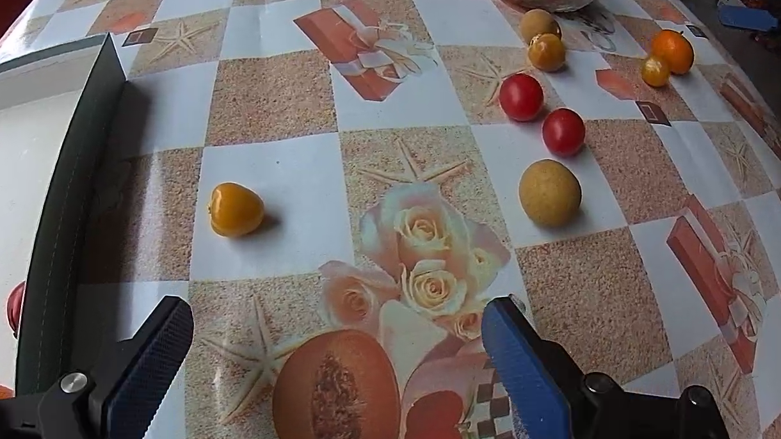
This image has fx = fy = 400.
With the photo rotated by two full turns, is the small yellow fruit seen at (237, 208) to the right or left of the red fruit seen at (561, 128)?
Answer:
left
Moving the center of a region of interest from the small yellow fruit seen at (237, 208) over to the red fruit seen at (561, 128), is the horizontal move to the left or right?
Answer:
right
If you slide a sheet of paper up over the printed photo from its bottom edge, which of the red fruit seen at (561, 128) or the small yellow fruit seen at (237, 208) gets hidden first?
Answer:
the small yellow fruit
